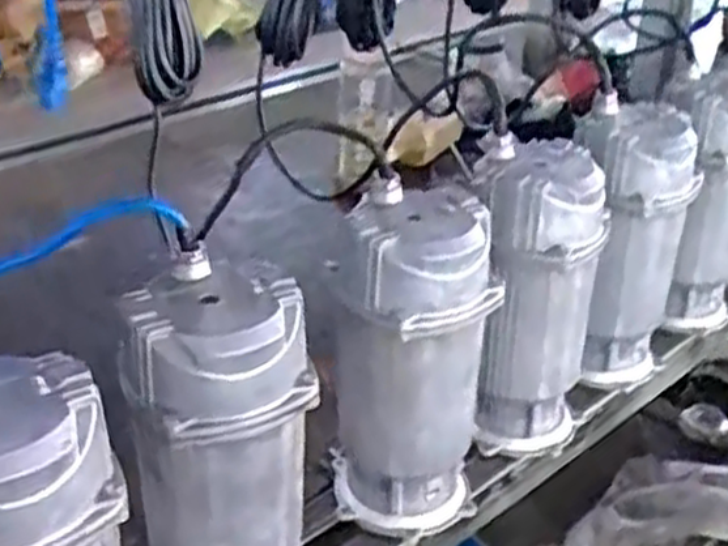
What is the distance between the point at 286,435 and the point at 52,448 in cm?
19.5

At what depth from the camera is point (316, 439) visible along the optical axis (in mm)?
951

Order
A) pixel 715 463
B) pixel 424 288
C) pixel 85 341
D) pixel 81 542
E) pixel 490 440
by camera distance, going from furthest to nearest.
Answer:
pixel 715 463 > pixel 85 341 > pixel 490 440 > pixel 424 288 > pixel 81 542

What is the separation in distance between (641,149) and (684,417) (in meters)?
1.227

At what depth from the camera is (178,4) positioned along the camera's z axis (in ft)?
2.854

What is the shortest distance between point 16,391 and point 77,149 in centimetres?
119.3

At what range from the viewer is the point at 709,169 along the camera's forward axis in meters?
1.067

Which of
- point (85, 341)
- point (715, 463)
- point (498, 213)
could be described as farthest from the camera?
point (715, 463)

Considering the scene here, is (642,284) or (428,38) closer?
(642,284)

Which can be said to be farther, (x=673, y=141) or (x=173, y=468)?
(x=673, y=141)

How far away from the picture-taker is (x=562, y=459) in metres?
1.039

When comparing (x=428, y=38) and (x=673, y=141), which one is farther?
(x=428, y=38)

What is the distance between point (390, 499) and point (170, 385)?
0.300m

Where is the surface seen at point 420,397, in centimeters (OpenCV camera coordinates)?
(4.6, 10.2, 78.6)

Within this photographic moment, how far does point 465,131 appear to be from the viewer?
1.703m

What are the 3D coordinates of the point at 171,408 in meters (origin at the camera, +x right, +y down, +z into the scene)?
(-0.130, 0.092, 0.651)

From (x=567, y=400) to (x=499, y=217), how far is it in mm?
249

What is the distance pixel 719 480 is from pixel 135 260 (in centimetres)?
121.1

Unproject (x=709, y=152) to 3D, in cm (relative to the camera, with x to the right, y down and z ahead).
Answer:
(37.2, -13.1, 105.3)

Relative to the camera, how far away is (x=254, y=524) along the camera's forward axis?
0.700 m

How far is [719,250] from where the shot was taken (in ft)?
3.758

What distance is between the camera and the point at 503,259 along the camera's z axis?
883 mm

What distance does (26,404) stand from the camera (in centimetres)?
56.5
